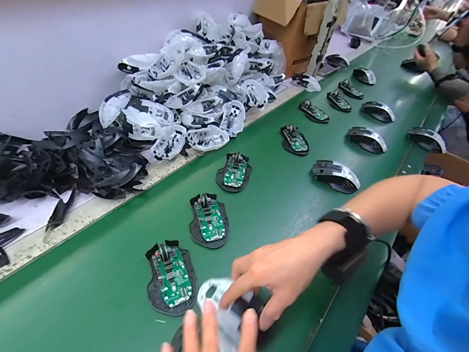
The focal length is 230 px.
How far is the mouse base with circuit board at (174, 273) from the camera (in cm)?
36.9
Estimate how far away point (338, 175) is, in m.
0.532
